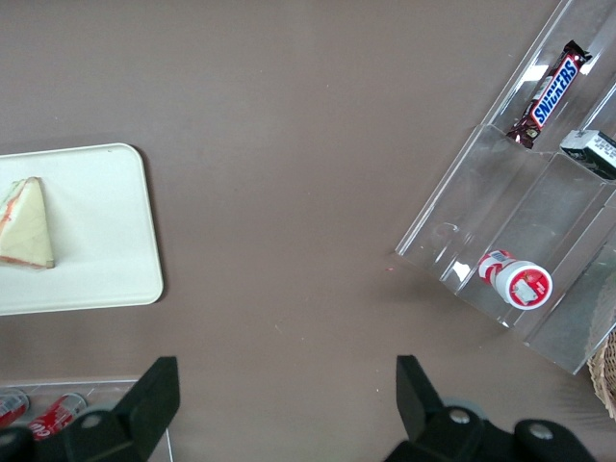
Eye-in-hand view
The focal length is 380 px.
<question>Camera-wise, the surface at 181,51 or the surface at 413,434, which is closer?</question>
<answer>The surface at 413,434.</answer>
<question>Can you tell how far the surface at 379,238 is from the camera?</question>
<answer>About 23.3 inches.</answer>
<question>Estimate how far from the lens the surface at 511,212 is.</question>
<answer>About 22.3 inches.</answer>
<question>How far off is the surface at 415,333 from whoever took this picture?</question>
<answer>About 24.3 inches.</answer>
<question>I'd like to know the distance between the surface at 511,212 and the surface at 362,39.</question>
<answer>About 13.0 inches.</answer>
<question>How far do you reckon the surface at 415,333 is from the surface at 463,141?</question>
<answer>About 12.1 inches.</answer>
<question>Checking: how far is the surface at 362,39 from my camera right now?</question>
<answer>About 21.4 inches.</answer>
